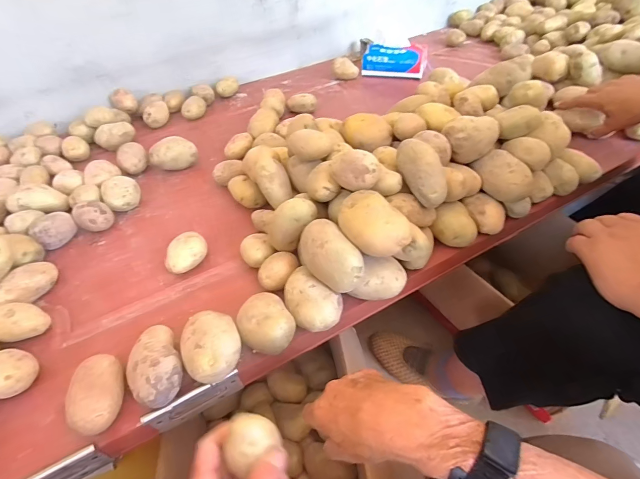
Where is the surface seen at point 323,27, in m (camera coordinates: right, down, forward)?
(0.011, -0.600, 0.967)

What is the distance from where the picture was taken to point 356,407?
0.914ft

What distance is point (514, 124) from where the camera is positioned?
0.511 m

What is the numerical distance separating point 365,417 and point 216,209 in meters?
0.424

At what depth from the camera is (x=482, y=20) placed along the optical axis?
3.581 ft

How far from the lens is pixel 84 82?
795mm

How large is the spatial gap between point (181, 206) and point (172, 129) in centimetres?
30.3

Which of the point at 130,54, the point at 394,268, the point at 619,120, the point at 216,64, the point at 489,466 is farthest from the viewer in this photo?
the point at 216,64

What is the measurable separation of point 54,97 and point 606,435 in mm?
1372

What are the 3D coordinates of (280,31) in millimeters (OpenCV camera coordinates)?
(-106, -556, 916)

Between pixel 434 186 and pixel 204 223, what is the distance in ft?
1.182

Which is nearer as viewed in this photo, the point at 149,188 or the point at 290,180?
the point at 290,180

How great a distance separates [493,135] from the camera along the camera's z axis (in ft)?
1.586

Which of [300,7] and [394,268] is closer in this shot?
[394,268]

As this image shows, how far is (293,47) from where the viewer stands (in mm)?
955

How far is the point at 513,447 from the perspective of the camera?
23.2 centimetres

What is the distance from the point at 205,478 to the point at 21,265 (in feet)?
1.287

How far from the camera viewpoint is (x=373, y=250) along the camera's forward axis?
38.3cm

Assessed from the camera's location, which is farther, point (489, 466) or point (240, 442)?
point (240, 442)

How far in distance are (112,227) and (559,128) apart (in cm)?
72.4

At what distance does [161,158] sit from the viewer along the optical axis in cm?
63.4

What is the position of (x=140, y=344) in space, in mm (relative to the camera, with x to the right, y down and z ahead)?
(-194, 114, 371)

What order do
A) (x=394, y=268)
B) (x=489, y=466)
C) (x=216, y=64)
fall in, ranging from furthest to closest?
(x=216, y=64) > (x=394, y=268) > (x=489, y=466)
